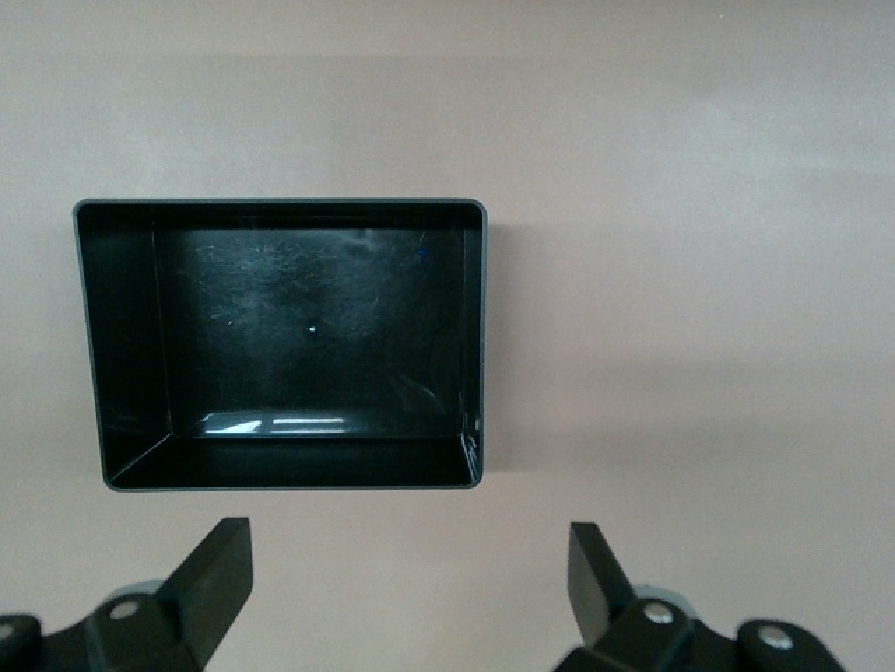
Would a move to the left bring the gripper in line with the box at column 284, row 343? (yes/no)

yes

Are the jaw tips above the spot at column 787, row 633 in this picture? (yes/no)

yes

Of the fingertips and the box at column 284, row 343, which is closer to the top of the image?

the box at column 284, row 343

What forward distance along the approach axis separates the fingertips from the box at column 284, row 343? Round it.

15 in

